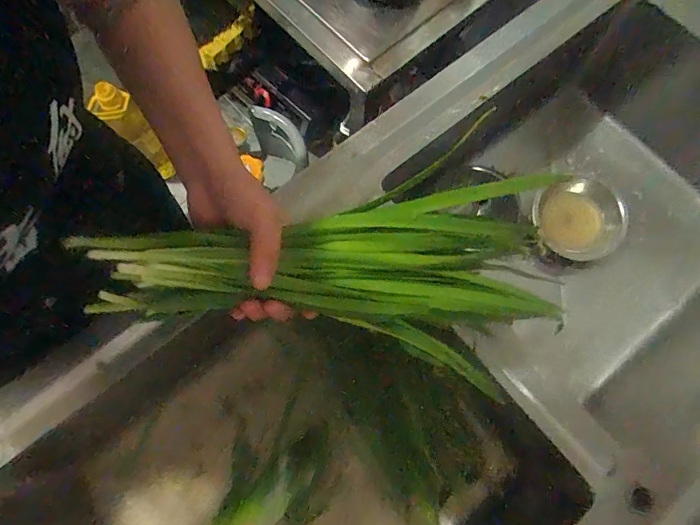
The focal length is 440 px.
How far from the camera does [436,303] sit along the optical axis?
0.337 metres

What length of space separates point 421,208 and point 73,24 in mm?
275

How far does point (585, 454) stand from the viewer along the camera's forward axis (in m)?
0.454

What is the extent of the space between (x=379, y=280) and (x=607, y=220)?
1.794 ft

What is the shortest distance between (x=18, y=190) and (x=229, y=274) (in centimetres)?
21.0

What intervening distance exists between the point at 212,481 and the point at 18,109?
20.23 inches

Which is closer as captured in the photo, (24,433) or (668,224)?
(24,433)

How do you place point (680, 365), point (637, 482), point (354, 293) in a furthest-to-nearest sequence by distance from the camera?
point (680, 365)
point (637, 482)
point (354, 293)

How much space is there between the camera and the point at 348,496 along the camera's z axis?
0.620 metres

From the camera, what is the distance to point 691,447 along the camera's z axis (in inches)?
18.16

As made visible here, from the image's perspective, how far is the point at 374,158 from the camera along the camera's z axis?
1.746 feet

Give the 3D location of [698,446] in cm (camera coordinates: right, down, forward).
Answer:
(36.2, 19.1, 45.8)

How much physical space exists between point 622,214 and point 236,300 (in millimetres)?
639

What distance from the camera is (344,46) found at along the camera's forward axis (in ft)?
1.895

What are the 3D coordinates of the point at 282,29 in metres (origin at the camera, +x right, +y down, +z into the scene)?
(-0.095, -0.330, 0.624)

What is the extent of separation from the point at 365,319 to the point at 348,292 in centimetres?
2.5

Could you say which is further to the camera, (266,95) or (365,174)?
(266,95)

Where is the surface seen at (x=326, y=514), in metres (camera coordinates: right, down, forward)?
(-0.033, 0.352, 0.616)

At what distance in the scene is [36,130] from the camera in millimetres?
349

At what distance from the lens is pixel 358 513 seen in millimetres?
614

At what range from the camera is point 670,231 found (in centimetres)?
69.3

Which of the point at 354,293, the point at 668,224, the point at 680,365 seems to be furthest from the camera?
the point at 668,224

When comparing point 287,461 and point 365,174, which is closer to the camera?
point 365,174
